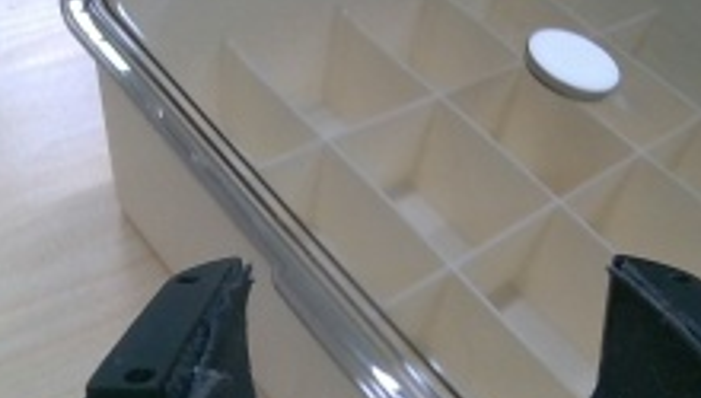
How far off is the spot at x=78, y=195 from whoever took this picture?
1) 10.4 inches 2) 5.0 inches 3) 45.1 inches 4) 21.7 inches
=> 1
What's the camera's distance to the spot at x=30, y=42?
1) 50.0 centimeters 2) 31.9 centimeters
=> 2
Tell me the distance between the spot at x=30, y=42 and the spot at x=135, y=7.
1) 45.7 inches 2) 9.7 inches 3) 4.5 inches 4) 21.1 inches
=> 3
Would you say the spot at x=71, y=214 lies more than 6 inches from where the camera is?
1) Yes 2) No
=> 1
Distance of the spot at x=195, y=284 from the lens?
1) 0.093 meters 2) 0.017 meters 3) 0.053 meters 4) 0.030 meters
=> 1
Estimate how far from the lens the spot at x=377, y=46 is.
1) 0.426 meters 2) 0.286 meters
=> 2
